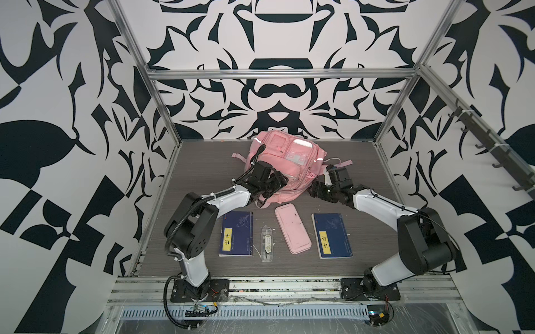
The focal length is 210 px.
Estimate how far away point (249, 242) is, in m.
0.861
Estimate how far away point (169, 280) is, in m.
0.697
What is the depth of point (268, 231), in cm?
88.8
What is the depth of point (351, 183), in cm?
73.8
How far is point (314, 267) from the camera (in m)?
0.811
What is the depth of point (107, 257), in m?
0.731
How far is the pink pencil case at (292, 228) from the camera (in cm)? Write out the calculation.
Edge pixels: (282, 233), (303, 223)
True span ≈ 9.7 cm
Span in pixels = √((303 − 282)² + (233 − 223)²) = 23 px
Distance = focal length × true span / span in pixels = 210 × 9.7 / 23 = 88.6 cm
